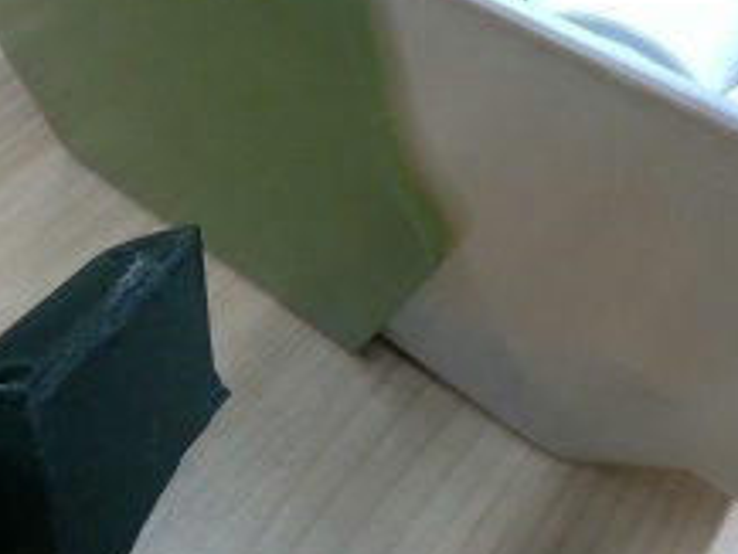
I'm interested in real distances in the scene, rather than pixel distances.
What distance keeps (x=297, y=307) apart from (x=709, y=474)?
0.11 metres

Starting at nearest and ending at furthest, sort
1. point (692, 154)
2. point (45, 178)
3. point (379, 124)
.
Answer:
point (692, 154)
point (379, 124)
point (45, 178)

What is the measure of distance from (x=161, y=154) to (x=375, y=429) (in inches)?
3.16

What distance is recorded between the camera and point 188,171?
0.554 ft

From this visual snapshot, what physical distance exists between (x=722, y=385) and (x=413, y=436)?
9.2 centimetres

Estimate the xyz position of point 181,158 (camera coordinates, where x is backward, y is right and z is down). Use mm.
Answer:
(-165, -41, -26)

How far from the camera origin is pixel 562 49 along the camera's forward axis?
0.07m

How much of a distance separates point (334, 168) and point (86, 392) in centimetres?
5.8

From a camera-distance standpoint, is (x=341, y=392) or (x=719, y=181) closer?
(x=719, y=181)

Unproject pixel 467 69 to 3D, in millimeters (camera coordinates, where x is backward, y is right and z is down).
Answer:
(-76, 10, -22)

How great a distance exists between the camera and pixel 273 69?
11.1 cm

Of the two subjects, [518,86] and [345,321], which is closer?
[518,86]

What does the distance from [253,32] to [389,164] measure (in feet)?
0.10

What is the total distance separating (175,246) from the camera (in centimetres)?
9.2

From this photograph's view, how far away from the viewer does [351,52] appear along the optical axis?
82 millimetres

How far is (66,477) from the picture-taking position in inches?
2.80

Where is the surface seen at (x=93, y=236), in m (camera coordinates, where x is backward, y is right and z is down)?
(-0.215, -0.077, -0.012)

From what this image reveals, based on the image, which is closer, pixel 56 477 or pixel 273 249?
pixel 56 477

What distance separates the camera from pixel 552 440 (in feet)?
0.50

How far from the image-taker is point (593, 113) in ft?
0.23

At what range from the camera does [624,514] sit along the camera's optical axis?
6.10 inches

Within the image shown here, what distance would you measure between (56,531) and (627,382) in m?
0.07

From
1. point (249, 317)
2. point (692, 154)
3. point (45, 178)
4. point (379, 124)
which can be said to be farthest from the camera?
point (45, 178)
